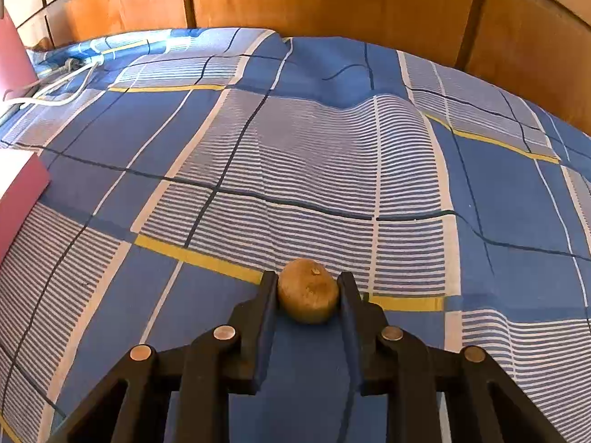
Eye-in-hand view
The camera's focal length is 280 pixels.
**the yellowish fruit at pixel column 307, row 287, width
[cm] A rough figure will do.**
The yellowish fruit at pixel column 307, row 287: about 2cm.

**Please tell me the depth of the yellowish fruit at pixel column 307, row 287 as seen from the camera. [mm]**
105mm from the camera.

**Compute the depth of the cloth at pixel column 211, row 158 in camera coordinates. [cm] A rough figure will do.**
Maybe 18cm.

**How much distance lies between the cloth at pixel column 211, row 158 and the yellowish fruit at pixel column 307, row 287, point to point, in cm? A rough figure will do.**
My estimate is 12cm.

